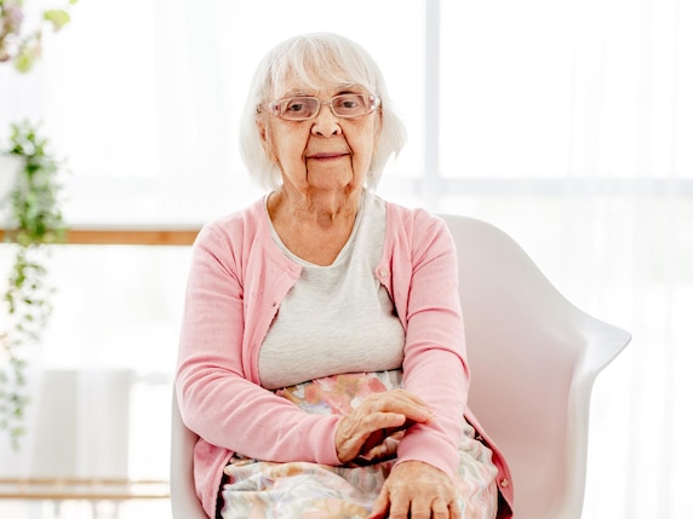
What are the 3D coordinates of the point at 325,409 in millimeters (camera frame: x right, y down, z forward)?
(-37, 260, 1689)

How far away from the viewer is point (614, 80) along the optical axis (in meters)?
2.63

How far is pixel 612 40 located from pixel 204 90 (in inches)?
43.4

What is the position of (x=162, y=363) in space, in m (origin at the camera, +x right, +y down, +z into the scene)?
(-0.53, 0.30, 2.83)

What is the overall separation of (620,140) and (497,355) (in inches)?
36.3

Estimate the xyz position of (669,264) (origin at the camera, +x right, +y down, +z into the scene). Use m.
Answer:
(0.89, 0.01, 2.70)

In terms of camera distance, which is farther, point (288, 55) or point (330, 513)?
point (288, 55)

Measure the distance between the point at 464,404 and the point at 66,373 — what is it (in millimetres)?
1490

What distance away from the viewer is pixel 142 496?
2757 mm

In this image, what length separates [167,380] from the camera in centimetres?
283

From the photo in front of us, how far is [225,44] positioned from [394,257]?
1086 mm

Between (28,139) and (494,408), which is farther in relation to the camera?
(28,139)

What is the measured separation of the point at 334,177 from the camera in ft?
5.76

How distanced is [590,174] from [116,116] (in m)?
1.30

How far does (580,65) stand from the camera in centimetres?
262

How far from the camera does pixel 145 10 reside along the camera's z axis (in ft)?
8.65

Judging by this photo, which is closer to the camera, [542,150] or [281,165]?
[281,165]

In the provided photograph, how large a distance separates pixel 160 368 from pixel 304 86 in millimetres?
1350

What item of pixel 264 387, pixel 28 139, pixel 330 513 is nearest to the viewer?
pixel 330 513

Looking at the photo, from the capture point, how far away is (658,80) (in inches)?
104

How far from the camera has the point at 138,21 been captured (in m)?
2.64

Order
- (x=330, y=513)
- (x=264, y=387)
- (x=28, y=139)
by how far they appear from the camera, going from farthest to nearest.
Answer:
(x=28, y=139), (x=264, y=387), (x=330, y=513)

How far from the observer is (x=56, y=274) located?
2.75 meters
